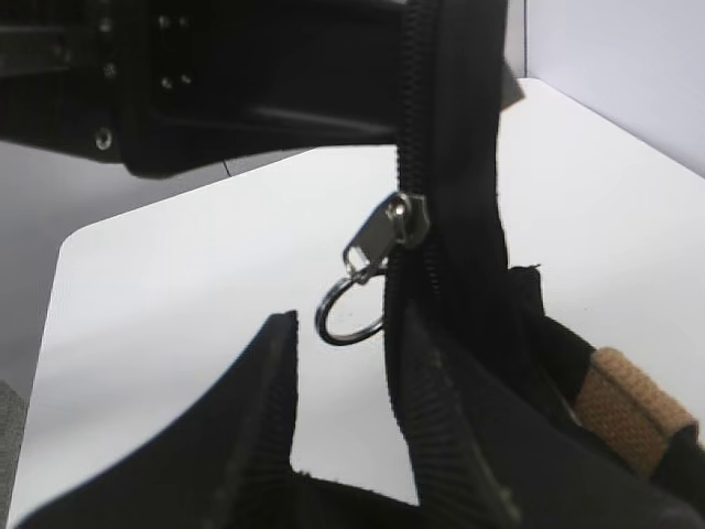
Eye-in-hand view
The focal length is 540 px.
Question: Out of the spot at pixel <327, 354> and the spot at pixel <525, 204>, which one is the farther away? Reply in plain English.
Answer: Farther: the spot at pixel <525, 204>

Question: Identify whichever of the spot at pixel <148, 303> and the spot at pixel <8, 348> lies farther from the camera. Reply in plain English.
Answer: The spot at pixel <8, 348>, it's more distant.

Question: Does the camera see the spot at pixel <139, 273> at a greater distance than the spot at pixel <658, 50>? Yes or no?
Answer: yes

Question: Can you estimate how far the spot at pixel <148, 303> is from the spot at pixel <8, 348> (centimeters)? Reply in plain English.
Answer: It comes to 41 centimeters.

Question: Camera-to-spot at pixel <646, 137> range (centimeters)? Reply in plain English.
Answer: Estimated at 50 centimeters.

